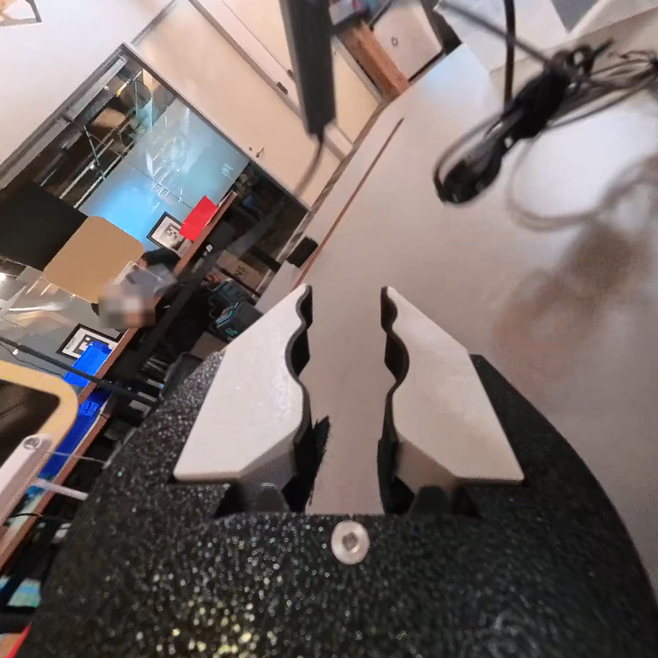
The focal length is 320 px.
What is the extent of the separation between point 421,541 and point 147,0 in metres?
5.009

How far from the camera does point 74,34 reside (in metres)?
3.037

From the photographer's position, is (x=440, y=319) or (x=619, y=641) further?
(x=440, y=319)

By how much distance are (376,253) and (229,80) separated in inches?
178.58

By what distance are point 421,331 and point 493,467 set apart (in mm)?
47

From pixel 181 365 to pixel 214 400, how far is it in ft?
1.310

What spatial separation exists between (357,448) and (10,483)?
0.324 m

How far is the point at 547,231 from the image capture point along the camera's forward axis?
7.74 inches

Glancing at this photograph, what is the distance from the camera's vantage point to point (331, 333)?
1.142 ft

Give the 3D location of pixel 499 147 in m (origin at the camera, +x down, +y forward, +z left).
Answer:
(-0.106, 0.178, -0.100)

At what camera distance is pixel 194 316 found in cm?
168.8

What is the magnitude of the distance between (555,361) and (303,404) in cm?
13.9

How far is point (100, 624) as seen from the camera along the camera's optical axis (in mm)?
44

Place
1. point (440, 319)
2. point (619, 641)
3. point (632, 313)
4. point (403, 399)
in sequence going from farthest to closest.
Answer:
point (440, 319)
point (632, 313)
point (403, 399)
point (619, 641)

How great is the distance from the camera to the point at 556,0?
0.270 metres

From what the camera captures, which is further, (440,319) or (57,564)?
(440,319)

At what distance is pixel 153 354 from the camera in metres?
1.760

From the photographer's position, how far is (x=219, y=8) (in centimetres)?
356.9

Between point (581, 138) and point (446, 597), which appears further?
point (581, 138)

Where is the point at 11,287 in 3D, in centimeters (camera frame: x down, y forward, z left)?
(-17.3, 138.9, 130.0)

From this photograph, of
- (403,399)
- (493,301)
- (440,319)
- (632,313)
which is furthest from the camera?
(440,319)

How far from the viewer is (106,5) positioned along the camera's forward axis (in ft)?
10.241

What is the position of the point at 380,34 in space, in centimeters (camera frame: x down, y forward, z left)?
(-362.0, 379.2, -64.4)
